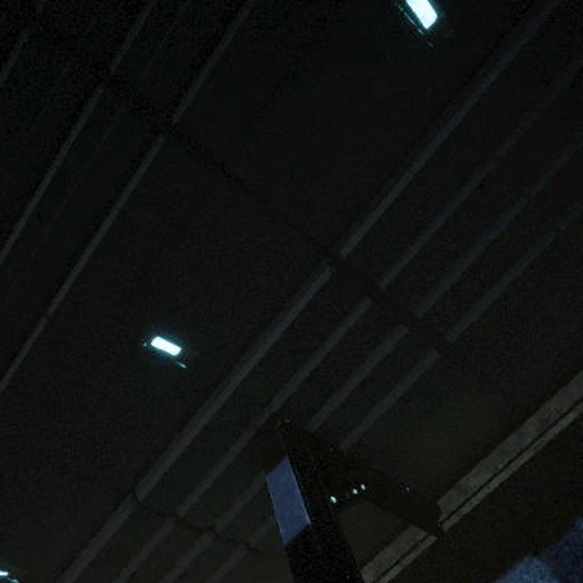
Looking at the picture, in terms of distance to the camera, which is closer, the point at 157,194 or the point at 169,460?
the point at 157,194

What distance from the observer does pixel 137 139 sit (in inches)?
266

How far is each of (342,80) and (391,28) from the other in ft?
2.90

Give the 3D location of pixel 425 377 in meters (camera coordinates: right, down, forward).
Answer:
(2.53, 1.69, 9.40)

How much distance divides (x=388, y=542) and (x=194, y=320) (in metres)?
7.46

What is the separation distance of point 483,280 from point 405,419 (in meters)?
3.02

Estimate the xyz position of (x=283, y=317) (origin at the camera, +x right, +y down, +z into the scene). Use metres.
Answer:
(-0.15, 0.49, 8.39)

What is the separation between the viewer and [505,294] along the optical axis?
9088 millimetres

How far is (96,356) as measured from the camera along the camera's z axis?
7.90 metres

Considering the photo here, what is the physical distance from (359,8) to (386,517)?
9842 mm

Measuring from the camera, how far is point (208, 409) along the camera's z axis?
28.4 feet

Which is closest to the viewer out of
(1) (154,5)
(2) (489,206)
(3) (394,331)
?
(1) (154,5)

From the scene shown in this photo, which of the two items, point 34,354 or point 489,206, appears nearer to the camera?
point 34,354

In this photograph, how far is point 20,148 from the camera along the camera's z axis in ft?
21.1

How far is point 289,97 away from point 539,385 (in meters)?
7.68

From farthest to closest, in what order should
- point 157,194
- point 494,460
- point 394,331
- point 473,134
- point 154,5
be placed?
point 494,460 → point 394,331 → point 473,134 → point 157,194 → point 154,5

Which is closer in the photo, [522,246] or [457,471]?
[522,246]

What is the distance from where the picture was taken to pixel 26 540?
352 inches

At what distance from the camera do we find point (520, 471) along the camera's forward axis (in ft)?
32.6

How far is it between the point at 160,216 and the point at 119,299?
144cm

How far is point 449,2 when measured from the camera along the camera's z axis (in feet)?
24.0

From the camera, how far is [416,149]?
8.08m

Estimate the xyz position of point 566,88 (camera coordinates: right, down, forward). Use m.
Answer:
(3.99, -2.88, 7.94)
